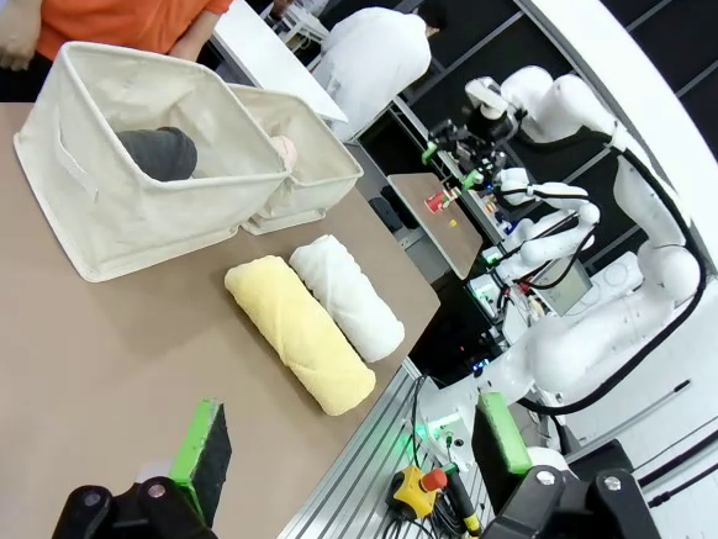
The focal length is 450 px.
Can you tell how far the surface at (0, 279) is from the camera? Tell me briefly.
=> Around 0.307 m.
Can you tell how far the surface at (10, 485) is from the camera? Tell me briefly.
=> Around 0.222 m.
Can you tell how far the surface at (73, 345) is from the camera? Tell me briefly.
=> Around 0.337 m.
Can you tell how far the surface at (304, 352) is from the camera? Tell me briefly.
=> Around 0.521 m.
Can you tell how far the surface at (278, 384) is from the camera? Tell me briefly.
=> Around 0.518 m.
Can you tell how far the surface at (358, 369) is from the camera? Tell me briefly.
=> Around 0.536 m.
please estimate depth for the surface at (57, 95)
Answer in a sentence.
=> I'd estimate 0.358 m.
